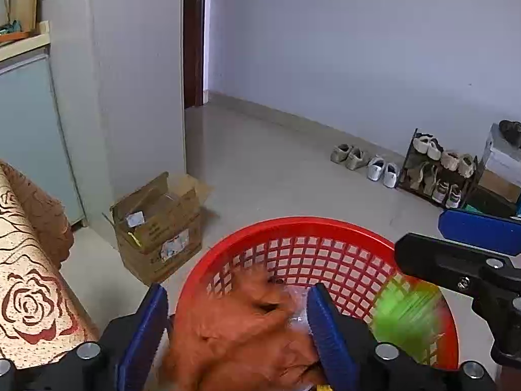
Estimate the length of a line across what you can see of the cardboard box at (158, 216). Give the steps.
Real size ≈ 29.7 cm
Edges: (140, 187), (186, 260)
Size in pixels = √((186 − 140)² + (260 − 187)²) = 86 px
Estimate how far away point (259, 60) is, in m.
1.909
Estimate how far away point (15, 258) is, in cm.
21.0
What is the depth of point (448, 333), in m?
0.182
